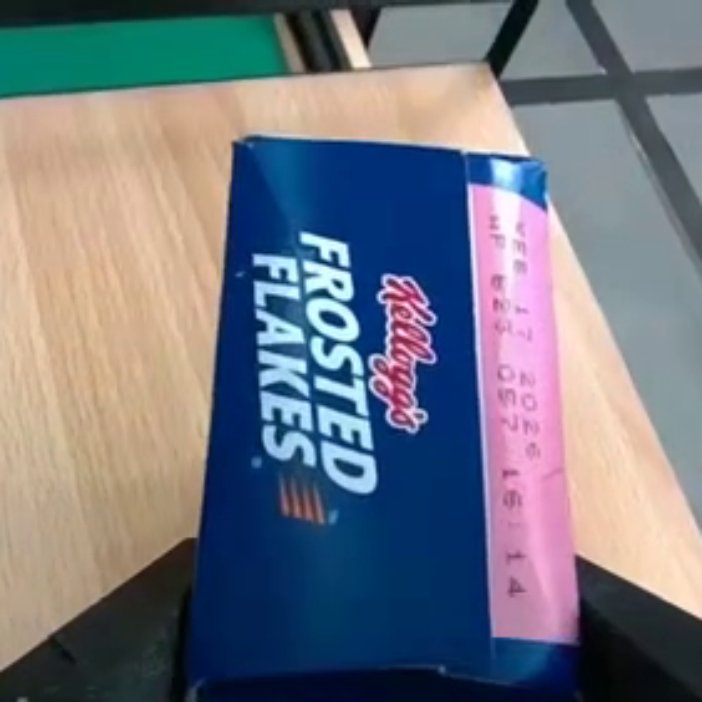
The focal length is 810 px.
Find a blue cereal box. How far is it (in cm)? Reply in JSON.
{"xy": [384, 426], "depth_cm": 8.6}
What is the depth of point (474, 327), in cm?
9.1
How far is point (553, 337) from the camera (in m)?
0.095
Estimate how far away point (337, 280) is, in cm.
9.2
